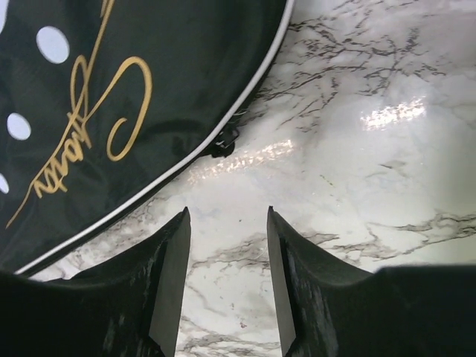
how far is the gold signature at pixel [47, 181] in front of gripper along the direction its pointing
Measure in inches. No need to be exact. 2 inches
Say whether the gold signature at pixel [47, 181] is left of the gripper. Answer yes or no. yes
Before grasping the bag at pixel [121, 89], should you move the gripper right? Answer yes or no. no
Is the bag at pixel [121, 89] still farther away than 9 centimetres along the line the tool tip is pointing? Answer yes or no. no
